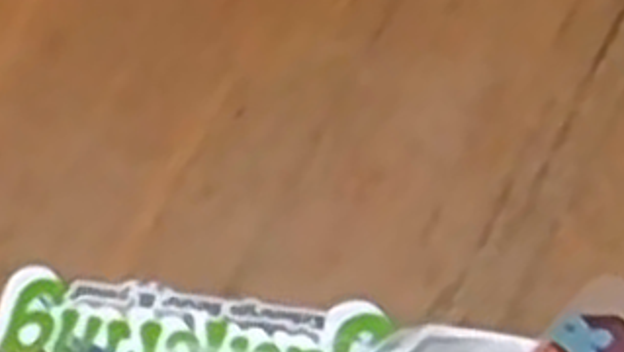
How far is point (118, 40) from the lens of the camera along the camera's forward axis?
953 mm

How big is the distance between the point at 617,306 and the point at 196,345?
0.800 ft

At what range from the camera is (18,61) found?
3.152 ft

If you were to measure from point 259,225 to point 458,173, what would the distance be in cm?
12.6

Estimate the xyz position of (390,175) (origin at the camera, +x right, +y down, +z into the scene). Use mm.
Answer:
(48, -1, 902)

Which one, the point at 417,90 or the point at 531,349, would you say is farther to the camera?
the point at 417,90

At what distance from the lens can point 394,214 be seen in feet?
2.919

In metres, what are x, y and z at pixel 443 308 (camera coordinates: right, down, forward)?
(0.077, 0.078, 0.861)

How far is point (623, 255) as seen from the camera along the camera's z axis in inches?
33.80

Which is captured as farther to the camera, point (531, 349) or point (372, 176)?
point (372, 176)

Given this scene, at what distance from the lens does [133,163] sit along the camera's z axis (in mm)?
921

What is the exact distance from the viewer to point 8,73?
957 mm

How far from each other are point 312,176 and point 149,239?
106 mm

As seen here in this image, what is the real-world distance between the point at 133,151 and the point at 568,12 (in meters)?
0.291

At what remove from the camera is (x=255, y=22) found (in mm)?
956

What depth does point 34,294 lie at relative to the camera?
2.891 feet

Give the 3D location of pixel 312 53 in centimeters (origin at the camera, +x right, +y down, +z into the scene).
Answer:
(0.0, -7.8, 94.4)

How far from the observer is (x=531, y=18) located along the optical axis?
0.946 meters

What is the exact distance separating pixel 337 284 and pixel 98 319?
142 mm

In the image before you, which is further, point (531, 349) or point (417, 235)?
point (417, 235)

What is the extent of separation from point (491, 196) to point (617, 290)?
0.127 metres
